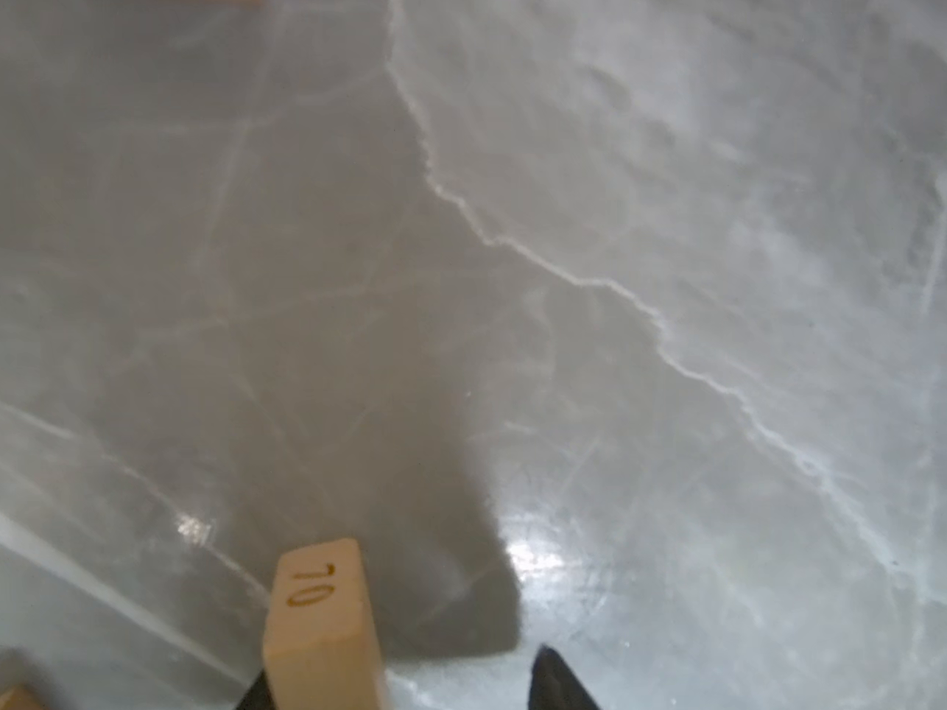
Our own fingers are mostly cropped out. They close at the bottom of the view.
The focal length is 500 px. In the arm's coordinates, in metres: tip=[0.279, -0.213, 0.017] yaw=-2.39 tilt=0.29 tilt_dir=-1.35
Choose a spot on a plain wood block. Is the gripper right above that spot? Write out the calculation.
Plain wood block: pixel (321, 638)
Where the gripper would land: (409, 658)
Offset right in the image ~ -0.016 m
Offset up in the image ~ 0.021 m
Image right, in the arm's axes = (cos(yaw), sin(yaw)) = (cos(-2.39), sin(-2.39)) = (-0.731, -0.683)
Image up, in the arm's axes = (-sin(yaw), cos(yaw)) = (0.683, -0.731)
Move = offset right * image right + offset up * image up = -0.016 * (-0.731, -0.683) + 0.021 * (0.683, -0.731) = (0.026, -0.004) m
Target = tip + move = (0.279, -0.213) + (0.026, -0.004) = (0.305, -0.217) m
Length of the move = sqrt(0.026**2 + (-0.004)**2) = 0.026 m
Lined up (within 0.02 m)? 0.026 >= 0.02, so no
